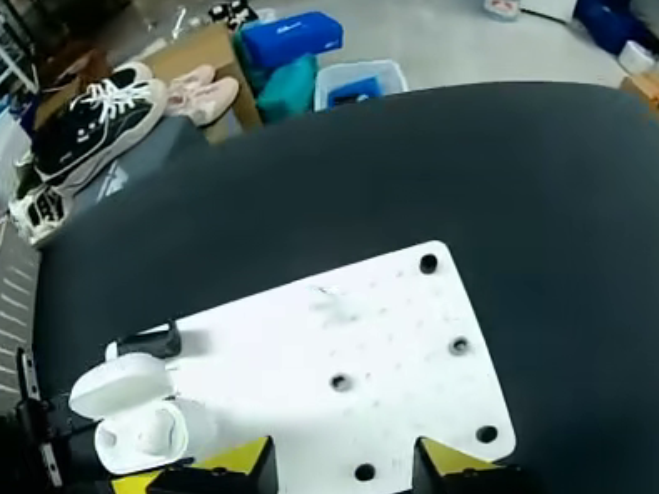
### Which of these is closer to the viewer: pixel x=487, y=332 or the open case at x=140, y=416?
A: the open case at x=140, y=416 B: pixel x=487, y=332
A

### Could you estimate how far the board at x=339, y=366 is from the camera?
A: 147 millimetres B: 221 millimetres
B

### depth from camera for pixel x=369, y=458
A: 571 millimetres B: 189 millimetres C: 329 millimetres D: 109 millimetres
B

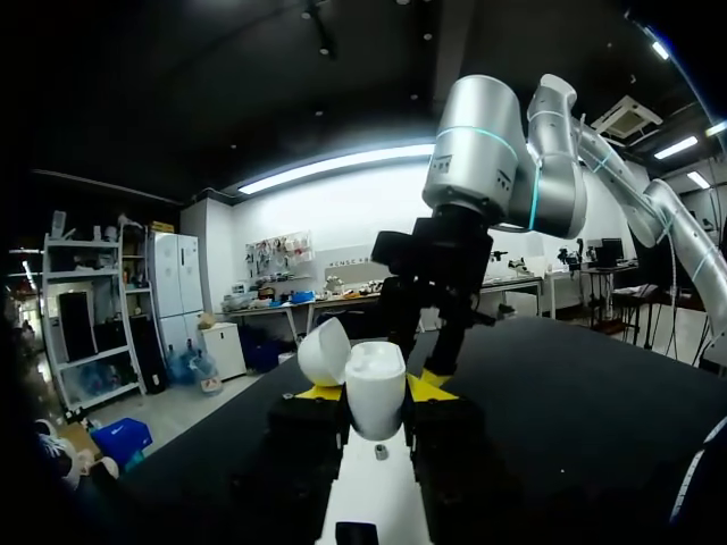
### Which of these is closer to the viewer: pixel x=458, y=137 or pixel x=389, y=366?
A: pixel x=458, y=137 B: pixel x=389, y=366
B

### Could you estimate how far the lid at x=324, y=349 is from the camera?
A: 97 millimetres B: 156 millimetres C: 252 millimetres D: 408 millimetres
A

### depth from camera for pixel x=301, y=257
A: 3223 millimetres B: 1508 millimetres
A

